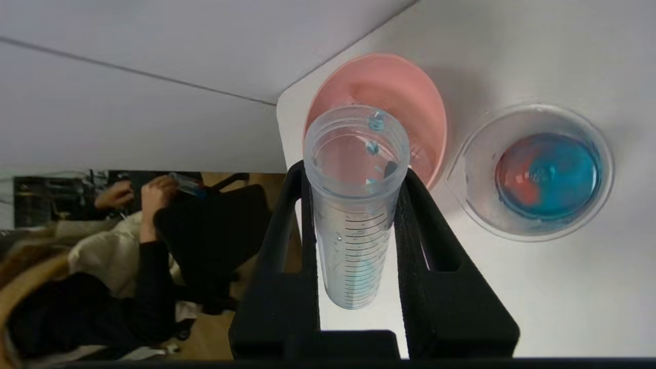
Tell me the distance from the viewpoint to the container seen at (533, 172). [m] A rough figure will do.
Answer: It's about 0.28 meters away.
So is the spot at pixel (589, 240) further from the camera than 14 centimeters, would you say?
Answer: yes
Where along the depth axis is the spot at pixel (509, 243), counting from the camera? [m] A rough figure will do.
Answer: Roughly 0.29 meters from the viewpoint.
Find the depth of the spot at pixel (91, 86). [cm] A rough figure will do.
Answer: Looks like 36 centimeters.
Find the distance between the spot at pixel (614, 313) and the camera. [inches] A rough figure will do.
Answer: The camera is 10 inches from the spot at pixel (614, 313).
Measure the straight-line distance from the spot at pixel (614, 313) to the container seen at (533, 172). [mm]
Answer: 119 millimeters
